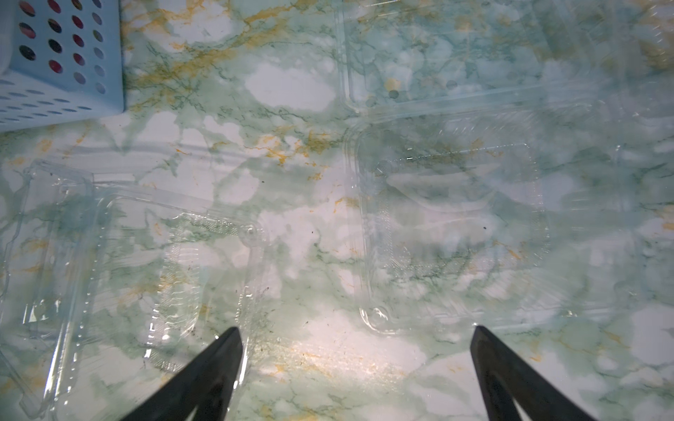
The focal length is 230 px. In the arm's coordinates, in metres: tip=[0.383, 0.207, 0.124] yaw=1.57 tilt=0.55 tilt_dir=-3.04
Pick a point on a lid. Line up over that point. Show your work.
Lid: pixel (441, 53)
Going straight down, the gripper lands at: (358, 280)
Offset right in the image ≈ 0.072 m
Offset up in the image ≈ 0.188 m
Image right, in the arm's axes = (cos(yaw), sin(yaw)) = (cos(1.57), sin(1.57)) = (0.001, 1.000)
Image up, in the arm's axes = (-sin(yaw), cos(yaw)) = (-1.000, 0.001)
Move = offset right × image right + offset up × image up = 0.072 × (0.001, 1.000) + 0.188 × (-1.000, 0.001) = (-0.188, 0.072) m
New position = tip + move = (0.383, 0.207) + (-0.188, 0.072) = (0.195, 0.279) m
Distance to move = √((-0.188)² + 0.072²) = 0.201 m
Lined up before moving (within 0.02 m)? 0.201 ≥ 0.02, so no
